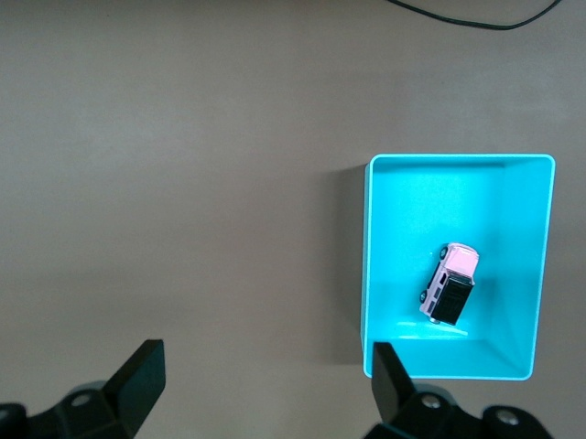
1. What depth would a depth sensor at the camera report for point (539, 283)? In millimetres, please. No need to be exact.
477
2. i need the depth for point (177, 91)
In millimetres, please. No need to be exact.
550
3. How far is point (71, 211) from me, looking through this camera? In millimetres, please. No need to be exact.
588
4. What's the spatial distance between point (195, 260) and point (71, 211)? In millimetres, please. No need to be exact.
222
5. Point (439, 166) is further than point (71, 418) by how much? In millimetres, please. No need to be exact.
452
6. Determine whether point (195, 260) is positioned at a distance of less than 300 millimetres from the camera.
no
